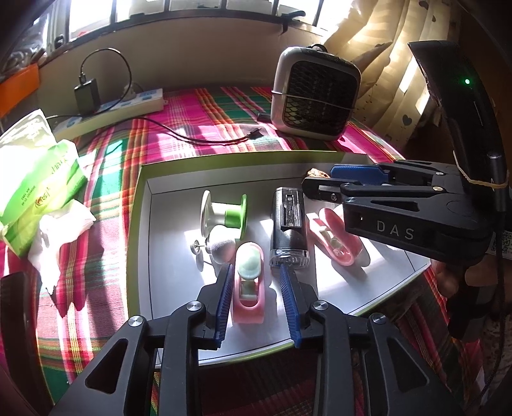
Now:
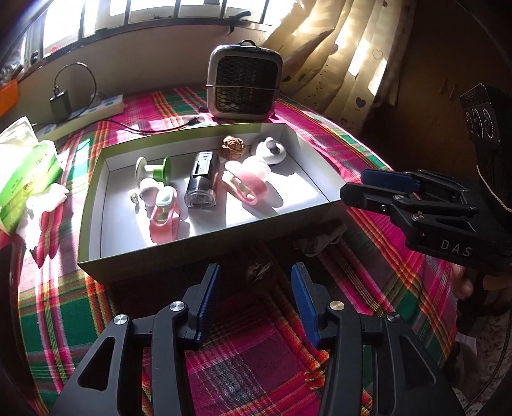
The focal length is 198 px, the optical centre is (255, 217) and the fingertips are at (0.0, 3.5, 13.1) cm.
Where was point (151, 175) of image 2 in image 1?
[222, 221]
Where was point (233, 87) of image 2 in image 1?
[306, 99]
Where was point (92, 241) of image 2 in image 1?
[142, 309]
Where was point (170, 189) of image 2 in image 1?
[255, 250]
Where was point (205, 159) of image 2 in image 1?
[291, 201]
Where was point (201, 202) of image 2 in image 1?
[290, 263]
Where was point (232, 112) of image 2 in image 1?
[301, 128]
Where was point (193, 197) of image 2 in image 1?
[283, 258]
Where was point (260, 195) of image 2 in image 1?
[355, 254]
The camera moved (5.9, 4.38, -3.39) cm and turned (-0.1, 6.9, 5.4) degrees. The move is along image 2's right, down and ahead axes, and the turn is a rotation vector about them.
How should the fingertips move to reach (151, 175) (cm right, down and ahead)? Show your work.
In image 1: (222, 221)
Lens distortion: too large to triangulate
Depth ≈ 16.3 cm
Right of the camera ≈ -9.7 cm
Down from the camera ≈ -3.9 cm
From the fingertips = (right, down, depth) - fingertips = (-9.7, -3.9, 16.3) - (0.0, 3.5, 13.1) = (-9.7, -7.4, 3.2) cm
Between the fingers? no
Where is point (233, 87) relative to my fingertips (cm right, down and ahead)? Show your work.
In image 1: (306, 99)
Lens distortion: too large to triangulate
Depth ≈ 25.4 cm
Right of the camera ≈ -3.4 cm
Down from the camera ≈ -20.0 cm
From the fingertips = (right, down, depth) - fingertips = (-3.4, -20.0, 25.4) - (0.0, 3.5, 13.1) = (-3.4, -23.5, 12.3) cm
Between the fingers? no
